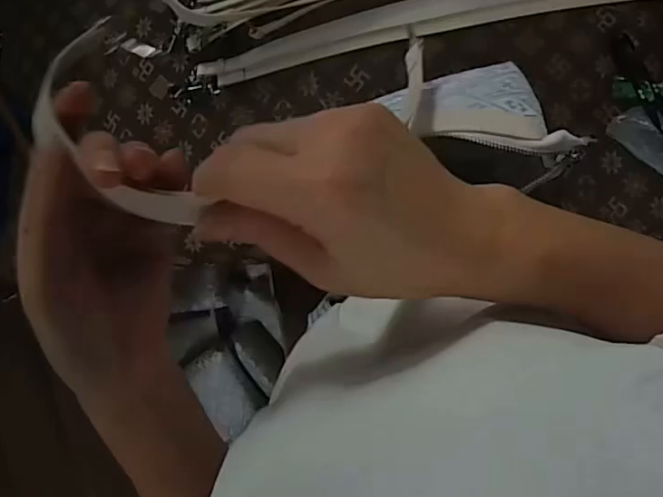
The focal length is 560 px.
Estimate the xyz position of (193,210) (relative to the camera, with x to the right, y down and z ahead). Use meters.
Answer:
(-0.055, -0.015, 0.213)

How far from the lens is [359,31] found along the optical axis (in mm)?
507

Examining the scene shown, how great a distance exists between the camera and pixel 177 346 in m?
1.319

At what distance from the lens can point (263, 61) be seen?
0.529 m

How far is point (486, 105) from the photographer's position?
1.226 ft

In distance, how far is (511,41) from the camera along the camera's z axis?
0.467m

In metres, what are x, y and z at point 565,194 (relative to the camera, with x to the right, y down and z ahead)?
(0.216, -0.052, 0.486)

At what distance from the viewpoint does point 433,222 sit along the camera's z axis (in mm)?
205

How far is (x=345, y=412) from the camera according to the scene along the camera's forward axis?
0.213 m

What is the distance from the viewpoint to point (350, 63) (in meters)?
0.514

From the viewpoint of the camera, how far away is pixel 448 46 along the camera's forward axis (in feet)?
1.579

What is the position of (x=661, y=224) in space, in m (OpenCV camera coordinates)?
(0.313, -0.027, 0.468)
